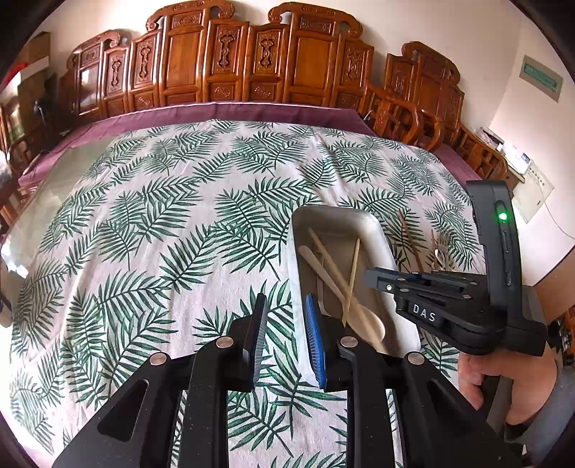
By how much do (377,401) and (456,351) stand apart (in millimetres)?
302

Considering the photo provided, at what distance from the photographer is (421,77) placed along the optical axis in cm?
90.2

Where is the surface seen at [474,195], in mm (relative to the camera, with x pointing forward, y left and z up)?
(92, -109, 29)

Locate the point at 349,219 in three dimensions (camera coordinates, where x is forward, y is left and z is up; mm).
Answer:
(298, -86, 36)

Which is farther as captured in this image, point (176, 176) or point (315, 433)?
point (176, 176)

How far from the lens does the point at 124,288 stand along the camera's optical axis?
0.226m

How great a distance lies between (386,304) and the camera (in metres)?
0.254

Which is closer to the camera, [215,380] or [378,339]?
[215,380]

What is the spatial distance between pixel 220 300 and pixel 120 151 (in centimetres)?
50.1

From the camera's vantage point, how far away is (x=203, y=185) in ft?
1.174

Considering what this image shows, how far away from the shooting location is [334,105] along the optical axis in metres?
1.055

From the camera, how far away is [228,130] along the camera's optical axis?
0.500m

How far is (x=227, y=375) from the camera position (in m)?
0.069

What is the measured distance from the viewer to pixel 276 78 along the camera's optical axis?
3.052 feet

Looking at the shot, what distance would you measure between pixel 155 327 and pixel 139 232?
0.502 feet

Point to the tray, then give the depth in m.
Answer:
[381, 237], 0.270 m

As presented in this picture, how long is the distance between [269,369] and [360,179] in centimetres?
39.2

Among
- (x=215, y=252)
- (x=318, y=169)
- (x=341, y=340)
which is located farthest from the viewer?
(x=318, y=169)
